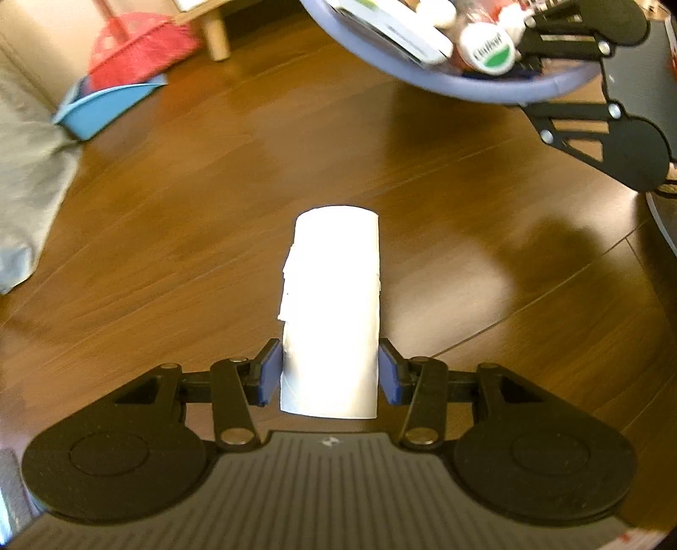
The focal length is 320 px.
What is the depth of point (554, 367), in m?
0.169
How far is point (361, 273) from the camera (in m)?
0.139
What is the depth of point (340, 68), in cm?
33.2
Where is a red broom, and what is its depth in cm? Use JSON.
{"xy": [135, 46], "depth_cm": 40.9}
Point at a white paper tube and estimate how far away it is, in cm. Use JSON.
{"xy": [332, 287], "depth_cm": 13.5}
